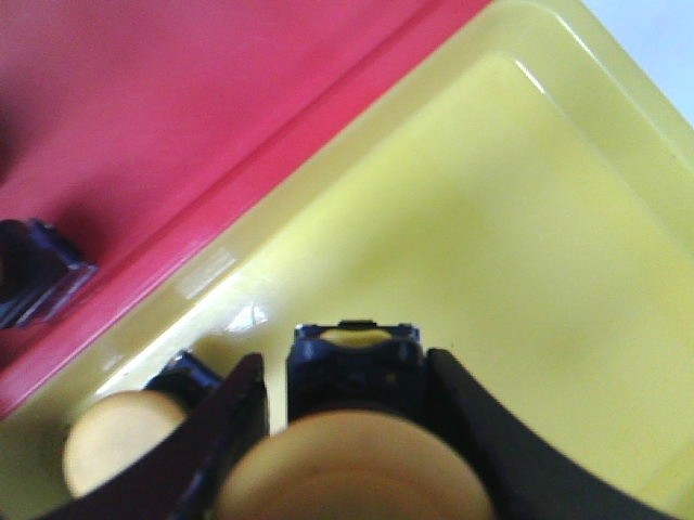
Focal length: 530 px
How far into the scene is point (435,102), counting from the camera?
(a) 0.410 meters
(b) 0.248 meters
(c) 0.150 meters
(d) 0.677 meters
(b)
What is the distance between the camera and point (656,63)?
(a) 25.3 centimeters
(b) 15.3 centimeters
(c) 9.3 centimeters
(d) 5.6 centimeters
(a)
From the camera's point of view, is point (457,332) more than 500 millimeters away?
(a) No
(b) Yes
(a)
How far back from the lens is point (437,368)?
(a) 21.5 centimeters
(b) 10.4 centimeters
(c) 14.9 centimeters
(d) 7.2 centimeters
(b)
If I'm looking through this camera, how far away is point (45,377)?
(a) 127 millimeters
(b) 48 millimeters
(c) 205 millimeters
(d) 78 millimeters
(c)
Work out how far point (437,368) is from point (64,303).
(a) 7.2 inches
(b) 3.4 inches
(a)
